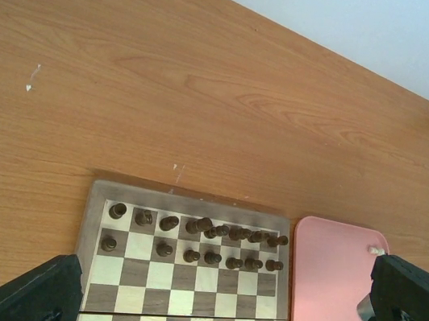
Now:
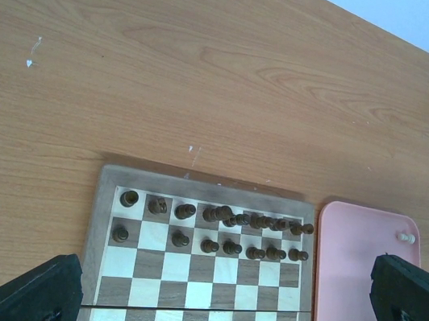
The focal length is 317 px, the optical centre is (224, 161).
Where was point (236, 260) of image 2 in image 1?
[216, 269]
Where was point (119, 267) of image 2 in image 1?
[107, 275]
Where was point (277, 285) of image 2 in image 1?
[255, 293]
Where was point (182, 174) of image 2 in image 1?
[167, 190]
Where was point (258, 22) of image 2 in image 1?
[237, 53]
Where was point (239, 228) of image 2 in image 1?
[220, 239]
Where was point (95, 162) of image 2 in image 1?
[86, 177]
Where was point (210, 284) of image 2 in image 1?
[192, 292]
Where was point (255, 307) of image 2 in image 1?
[234, 315]
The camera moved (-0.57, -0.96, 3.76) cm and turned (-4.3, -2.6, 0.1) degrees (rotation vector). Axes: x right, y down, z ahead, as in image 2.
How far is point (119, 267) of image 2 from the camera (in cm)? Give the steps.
Same point in image 1: (107, 275)
Lens distortion: small
Corrected for the turn = (107, 275) rotated by (4.3, 2.6, -0.1) degrees = (126, 247)
Parallax in y = 247 - 267 = -20 px
Pixels from centre = 247 - 161 = 86 px
Depth = (focal length * move down - pixels from centre * move ahead) / parallax = (317 * (-0.96) - 86 * 3.76) / (-20) = (-304.32 - 323.36) / (-20) = -627.68 / (-20) = 31.4 cm
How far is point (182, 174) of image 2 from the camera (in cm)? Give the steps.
Same point in image 1: (167, 190)
Lens distortion: small
Corrected for the turn = (167, 190) rotated by (4.3, 2.6, -0.1) degrees = (182, 166)
Parallax in y = 166 - 174 = -8 px, too small to triangulate
Depth: about 39.6 cm
